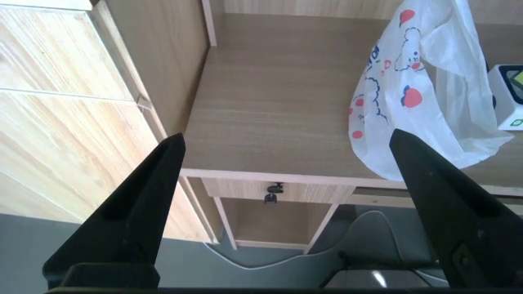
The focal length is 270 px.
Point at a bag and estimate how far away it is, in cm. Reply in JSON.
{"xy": [425, 90], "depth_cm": 36.2}
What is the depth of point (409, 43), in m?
0.382
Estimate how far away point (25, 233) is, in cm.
113.7
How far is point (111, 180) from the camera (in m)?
0.621
